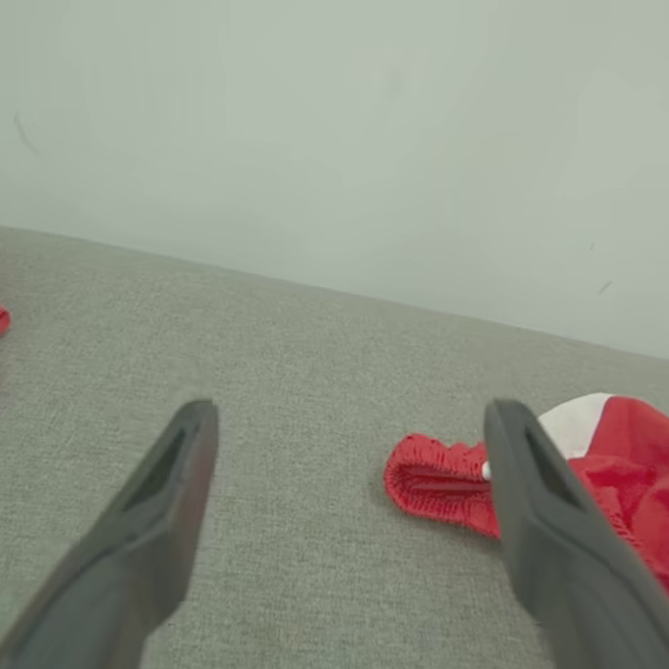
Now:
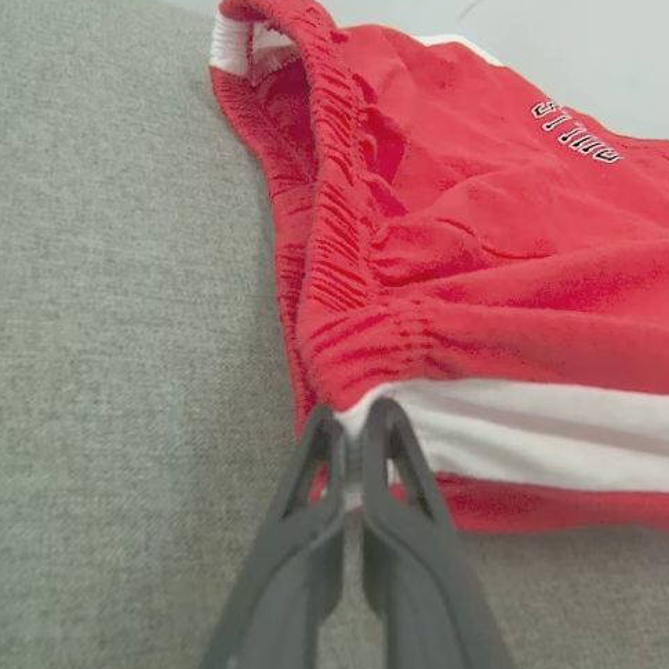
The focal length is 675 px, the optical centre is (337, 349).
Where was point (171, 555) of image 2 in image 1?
[441, 545]
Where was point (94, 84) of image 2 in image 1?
[383, 352]
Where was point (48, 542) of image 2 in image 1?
[394, 532]
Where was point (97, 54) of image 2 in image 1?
[381, 336]
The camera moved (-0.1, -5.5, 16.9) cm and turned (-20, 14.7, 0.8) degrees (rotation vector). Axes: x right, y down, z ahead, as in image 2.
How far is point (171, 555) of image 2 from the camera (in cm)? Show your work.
Same point in image 1: (441, 545)
Lens distortion: small
With the camera's turn undone = (441, 545) rotated by (20, -14.7, -0.8) degrees = (265, 302)
Parallax in y = 302 - 555 = -253 px
Pixels from centre = 302 - 349 = -47 px
Depth = (focal length * move down - pixels from centre * move ahead) / parallax = (675 * (-5.5) - (-47) * 16.9) / (-253) = (-3712.5 - (-794.3)) / (-253) = -2918.2 / (-253) = 11.5 cm
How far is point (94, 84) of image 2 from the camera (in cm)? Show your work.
Same point in image 1: (383, 352)
Lens distortion: small
With the camera's turn undone = (383, 352) rotated by (20, -14.7, -0.8) degrees = (202, 104)
Parallax in x = 202 - 94 = 108 px
Pixels from centre = 202 - 337 = -135 px
Depth = (focal length * move right - pixels from centre * move ahead) / parallax = (675 * (-0.1) - (-135) * 16.9) / 108 = (-67.5 - (-2281.5)) / 108 = 2214 / 108 = 20.5 cm
